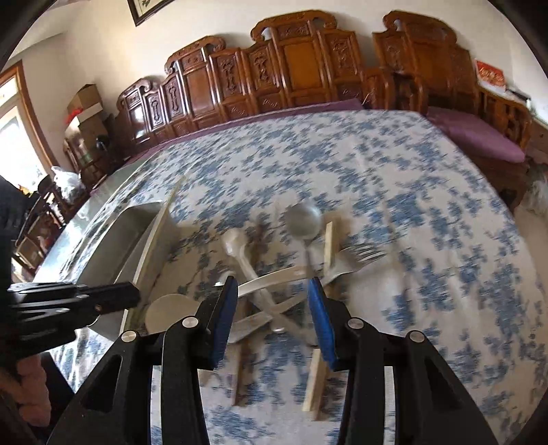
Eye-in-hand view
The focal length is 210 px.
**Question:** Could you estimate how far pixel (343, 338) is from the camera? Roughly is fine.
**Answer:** Looking through the camera, pixel (343, 338) is about 7 centimetres away.

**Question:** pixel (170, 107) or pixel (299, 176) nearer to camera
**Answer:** Weighing pixel (170, 107) against pixel (299, 176) for camera distance, the nearer is pixel (299, 176).

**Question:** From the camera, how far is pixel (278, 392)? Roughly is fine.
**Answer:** The scene depth at pixel (278, 392) is 13 centimetres.

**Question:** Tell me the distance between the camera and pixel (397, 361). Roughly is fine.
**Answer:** The z-distance from the camera to pixel (397, 361) is 6 centimetres.

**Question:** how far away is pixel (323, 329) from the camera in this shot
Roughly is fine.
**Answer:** The depth of pixel (323, 329) is 8 centimetres.

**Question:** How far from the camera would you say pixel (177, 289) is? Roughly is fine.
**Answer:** From the viewpoint of this photo, pixel (177, 289) is 23 centimetres away.

